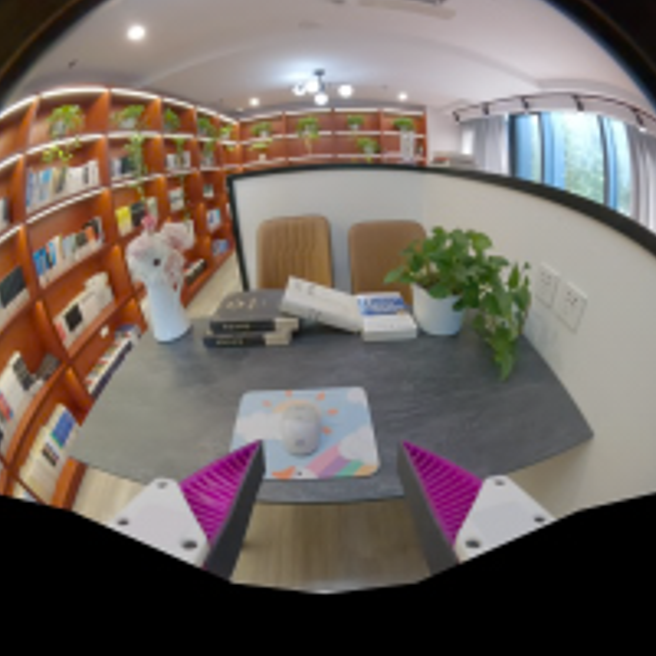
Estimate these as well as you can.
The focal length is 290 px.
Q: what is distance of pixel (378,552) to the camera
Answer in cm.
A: That's 82.9 cm.
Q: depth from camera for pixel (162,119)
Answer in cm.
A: The depth is 177.9 cm.
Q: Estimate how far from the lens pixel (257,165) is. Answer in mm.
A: That's 4213 mm.
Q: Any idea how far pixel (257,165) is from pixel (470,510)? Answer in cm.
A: Around 516.2 cm, point to point.
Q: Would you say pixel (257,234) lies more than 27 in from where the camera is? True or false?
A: True.
